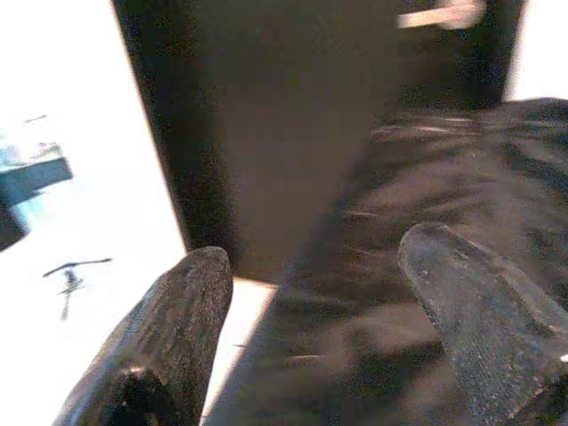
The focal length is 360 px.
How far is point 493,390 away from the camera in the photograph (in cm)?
6.6

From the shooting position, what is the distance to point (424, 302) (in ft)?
0.31

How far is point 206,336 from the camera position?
0.259 feet

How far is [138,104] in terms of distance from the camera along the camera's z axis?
0.94m

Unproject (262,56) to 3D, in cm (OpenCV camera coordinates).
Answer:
(-6.5, -36.2, 83.1)

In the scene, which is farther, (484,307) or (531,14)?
(531,14)

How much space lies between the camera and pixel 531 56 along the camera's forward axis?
61.1cm

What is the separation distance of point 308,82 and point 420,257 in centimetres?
79.3

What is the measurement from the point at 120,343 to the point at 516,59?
30.70 inches

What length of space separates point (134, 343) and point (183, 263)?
0.096 feet

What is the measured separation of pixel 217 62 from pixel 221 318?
0.88 m

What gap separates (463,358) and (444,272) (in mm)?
19

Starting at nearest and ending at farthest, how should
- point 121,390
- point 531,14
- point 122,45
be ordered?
point 121,390, point 531,14, point 122,45

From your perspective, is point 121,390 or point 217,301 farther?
point 217,301

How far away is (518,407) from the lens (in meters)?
0.06

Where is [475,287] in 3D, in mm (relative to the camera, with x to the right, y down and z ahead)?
(38, 15, 73)

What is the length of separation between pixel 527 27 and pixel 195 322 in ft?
2.48

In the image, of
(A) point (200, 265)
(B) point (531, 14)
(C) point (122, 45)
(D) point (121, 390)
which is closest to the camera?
(D) point (121, 390)

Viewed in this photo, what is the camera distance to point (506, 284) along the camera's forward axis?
0.222 ft

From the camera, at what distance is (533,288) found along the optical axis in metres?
0.07

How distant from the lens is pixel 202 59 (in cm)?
86.8

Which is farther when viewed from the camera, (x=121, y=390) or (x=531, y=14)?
(x=531, y=14)

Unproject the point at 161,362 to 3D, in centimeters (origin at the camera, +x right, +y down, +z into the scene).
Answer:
(-2.2, 2.6, 6.1)
